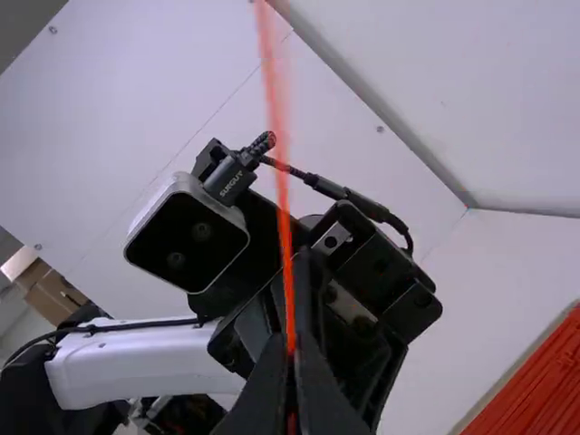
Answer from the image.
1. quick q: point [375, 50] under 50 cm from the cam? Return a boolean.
False
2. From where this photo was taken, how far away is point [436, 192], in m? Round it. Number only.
0.88
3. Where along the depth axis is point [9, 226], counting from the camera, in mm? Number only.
775
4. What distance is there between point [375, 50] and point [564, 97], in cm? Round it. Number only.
36
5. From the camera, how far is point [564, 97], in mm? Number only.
464
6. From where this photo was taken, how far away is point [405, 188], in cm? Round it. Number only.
87
